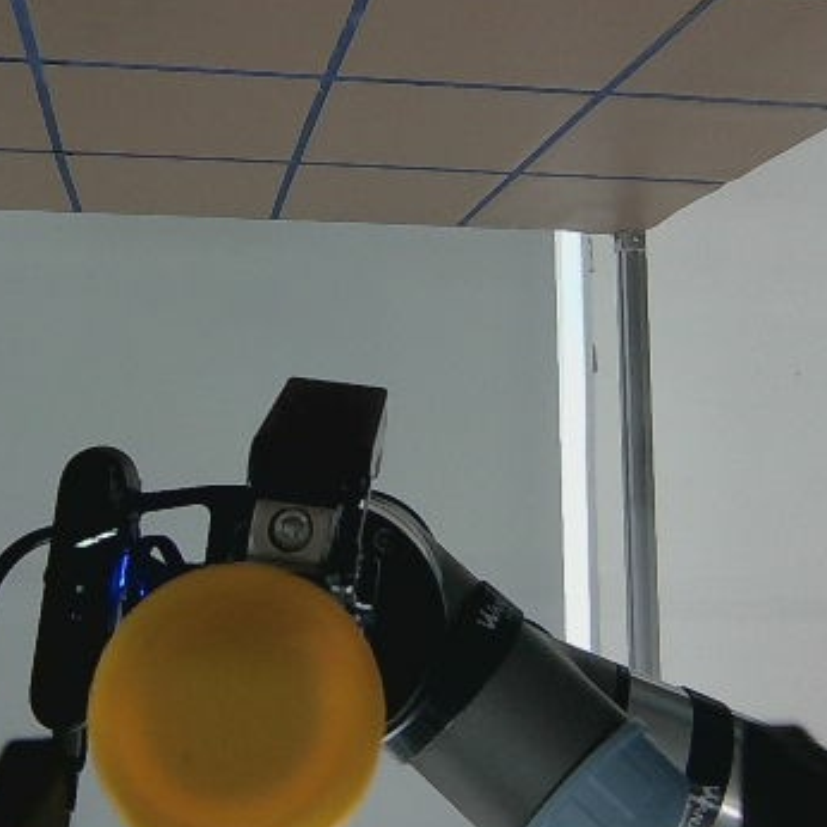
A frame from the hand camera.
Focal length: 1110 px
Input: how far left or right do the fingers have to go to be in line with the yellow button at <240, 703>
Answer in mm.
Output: Left 23 mm
